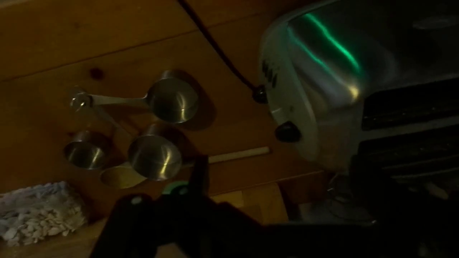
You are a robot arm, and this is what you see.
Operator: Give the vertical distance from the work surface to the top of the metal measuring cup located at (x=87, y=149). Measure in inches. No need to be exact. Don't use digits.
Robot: one inch
